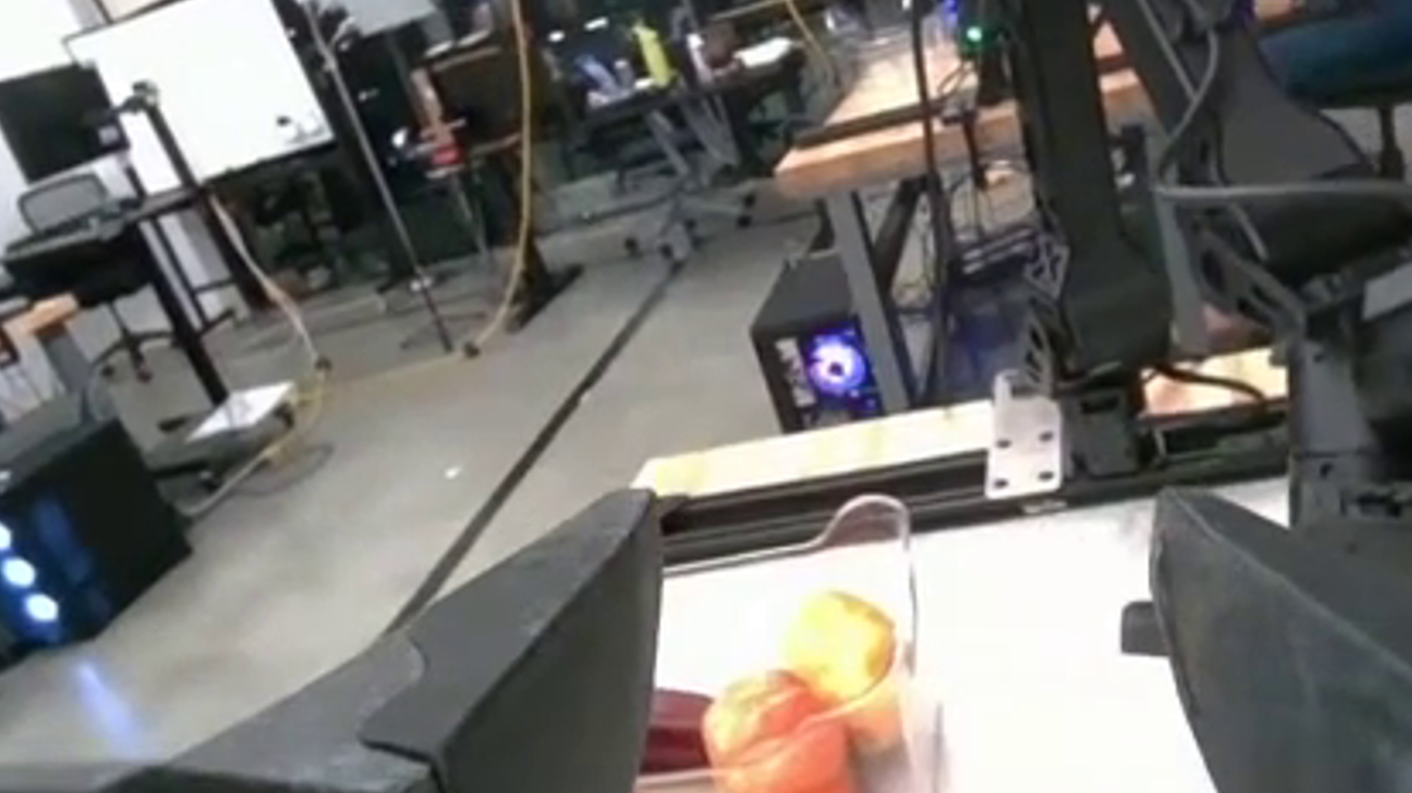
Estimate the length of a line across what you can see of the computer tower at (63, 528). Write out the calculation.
Physical span: about 52.0 cm
Opposite edges: (21, 458), (115, 613)
Apparent span = sqrt((115 - 21)^2 + (613 - 458)^2) = 181 px
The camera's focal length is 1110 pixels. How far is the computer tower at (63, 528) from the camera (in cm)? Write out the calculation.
Distance from the camera = focal length * physical span / apparent span = 1110 * 52.0 / 181 = 318.9 cm
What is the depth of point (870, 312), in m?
2.21
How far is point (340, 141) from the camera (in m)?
4.75
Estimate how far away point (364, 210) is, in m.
4.88
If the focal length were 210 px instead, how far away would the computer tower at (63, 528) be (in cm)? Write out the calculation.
Distance from the camera = focal length * physical span / apparent span = 210 * 52.0 / 181 = 60.3 cm
